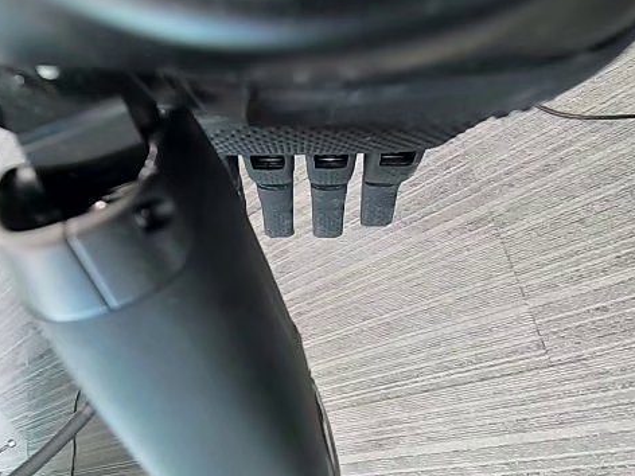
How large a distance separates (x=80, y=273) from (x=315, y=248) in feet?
2.565

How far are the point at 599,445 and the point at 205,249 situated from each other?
630 mm

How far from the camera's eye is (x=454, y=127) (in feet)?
0.245

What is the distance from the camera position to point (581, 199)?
561 millimetres

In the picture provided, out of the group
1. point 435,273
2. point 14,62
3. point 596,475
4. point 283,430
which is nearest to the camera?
point 14,62

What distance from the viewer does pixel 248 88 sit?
0.184 feet

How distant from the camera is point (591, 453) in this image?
19.81 inches

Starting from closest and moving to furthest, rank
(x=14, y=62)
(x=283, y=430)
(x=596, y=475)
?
(x=14, y=62), (x=283, y=430), (x=596, y=475)

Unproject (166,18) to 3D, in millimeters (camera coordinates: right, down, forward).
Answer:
(-16, -24, 45)

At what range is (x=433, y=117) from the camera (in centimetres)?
6.7

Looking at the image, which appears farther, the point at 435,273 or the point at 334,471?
the point at 435,273

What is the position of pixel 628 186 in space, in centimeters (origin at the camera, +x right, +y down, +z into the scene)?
(39.1, -6.4, 53.1)

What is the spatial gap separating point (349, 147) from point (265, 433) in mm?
61

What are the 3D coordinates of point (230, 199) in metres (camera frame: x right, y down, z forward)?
(-0.014, -0.006, 0.065)

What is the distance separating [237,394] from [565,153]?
643 millimetres

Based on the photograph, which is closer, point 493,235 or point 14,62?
point 14,62

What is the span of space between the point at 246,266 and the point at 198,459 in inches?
1.27

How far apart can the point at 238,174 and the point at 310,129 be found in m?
0.046

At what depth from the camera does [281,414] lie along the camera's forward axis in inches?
2.77

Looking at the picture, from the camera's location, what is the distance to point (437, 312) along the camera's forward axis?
25.66 inches

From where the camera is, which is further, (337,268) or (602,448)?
(337,268)

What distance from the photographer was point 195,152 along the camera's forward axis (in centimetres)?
6.1

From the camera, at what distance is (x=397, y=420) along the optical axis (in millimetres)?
662
